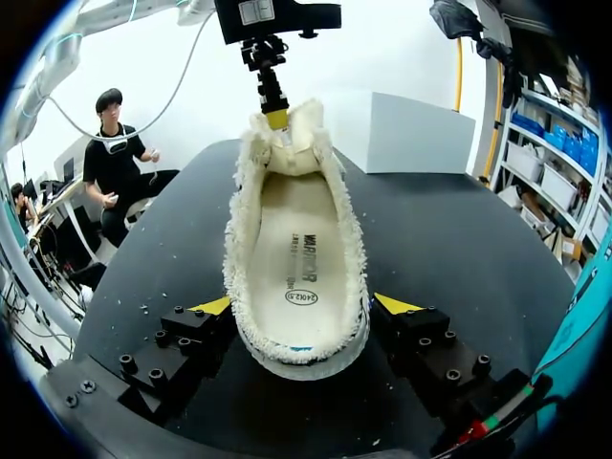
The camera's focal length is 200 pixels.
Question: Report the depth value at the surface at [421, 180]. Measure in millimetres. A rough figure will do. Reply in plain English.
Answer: The camera sees the surface at [421, 180] at a depth of 316 mm.

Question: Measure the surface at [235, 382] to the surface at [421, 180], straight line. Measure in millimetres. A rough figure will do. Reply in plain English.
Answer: Measured in 3D, the distance from the surface at [235, 382] to the surface at [421, 180] is 379 mm.

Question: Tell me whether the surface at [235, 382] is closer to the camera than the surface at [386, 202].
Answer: yes

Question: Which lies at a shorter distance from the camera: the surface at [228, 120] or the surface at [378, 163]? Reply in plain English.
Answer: When the surface at [228, 120] and the surface at [378, 163] are compared by distance to the camera, the closer is the surface at [378, 163].

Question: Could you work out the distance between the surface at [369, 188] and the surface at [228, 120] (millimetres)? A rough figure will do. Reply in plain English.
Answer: Between the surface at [369, 188] and the surface at [228, 120], the distance is 1258 mm.

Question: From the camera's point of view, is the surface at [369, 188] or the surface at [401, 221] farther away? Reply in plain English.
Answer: From the camera's viewpoint, the farther of the surface at [401, 221] and the surface at [369, 188] is the surface at [369, 188].

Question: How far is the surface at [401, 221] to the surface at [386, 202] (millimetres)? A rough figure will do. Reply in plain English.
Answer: The real-world distance between the surface at [401, 221] and the surface at [386, 202] is approximately 44 mm.

